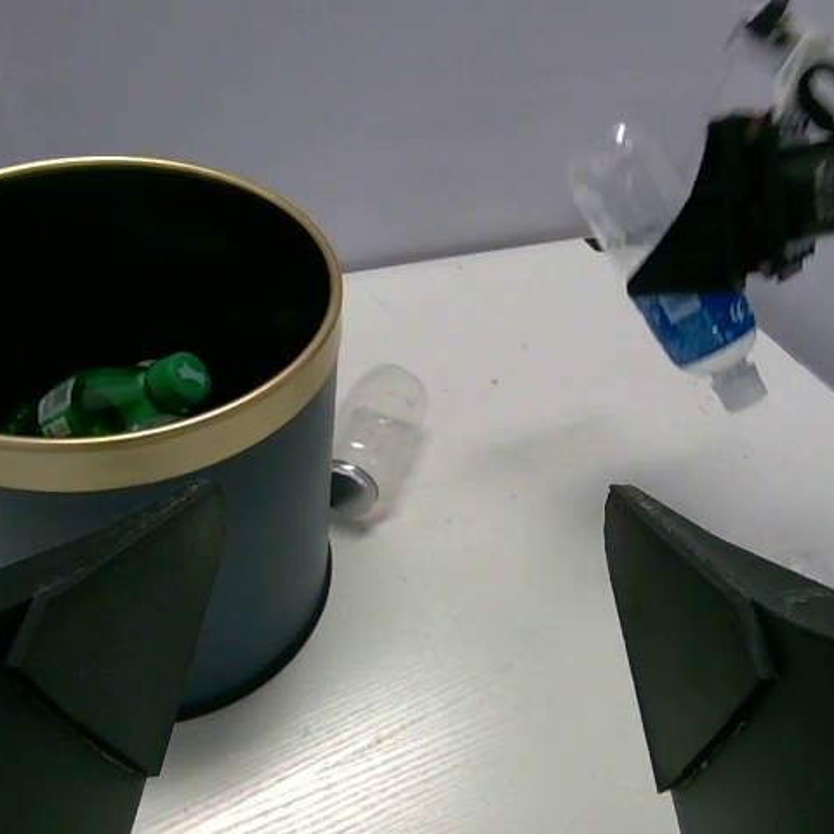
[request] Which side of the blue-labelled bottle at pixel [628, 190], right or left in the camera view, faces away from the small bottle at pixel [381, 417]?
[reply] right
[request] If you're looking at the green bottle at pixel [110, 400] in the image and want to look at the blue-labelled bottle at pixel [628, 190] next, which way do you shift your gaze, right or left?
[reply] right
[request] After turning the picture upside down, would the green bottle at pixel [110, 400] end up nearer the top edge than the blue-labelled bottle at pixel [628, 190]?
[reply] yes
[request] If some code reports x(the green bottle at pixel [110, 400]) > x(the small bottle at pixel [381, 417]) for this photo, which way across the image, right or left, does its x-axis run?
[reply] left
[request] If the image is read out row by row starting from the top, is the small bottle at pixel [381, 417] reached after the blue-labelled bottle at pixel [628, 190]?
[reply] yes
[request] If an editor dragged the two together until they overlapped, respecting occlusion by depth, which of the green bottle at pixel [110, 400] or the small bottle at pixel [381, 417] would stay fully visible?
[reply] the green bottle
